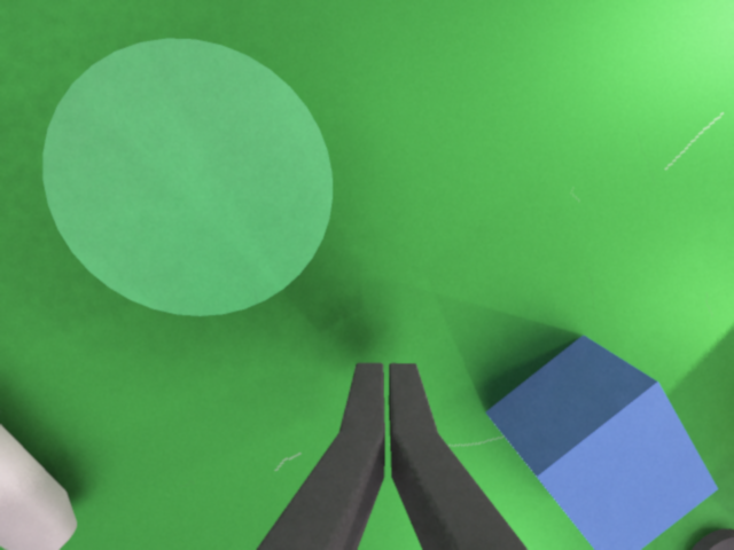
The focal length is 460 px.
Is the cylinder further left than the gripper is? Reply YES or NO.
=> YES.
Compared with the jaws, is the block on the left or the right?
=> Right.
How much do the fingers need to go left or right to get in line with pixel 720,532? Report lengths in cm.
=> Right by 11.6 cm.
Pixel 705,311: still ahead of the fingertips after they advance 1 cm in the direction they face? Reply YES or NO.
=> YES.
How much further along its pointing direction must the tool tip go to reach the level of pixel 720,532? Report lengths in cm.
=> Approximately 3.4 cm.
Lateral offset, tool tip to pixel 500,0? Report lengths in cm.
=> Right by 2.2 cm.
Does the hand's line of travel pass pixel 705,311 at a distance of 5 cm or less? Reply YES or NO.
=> NO.
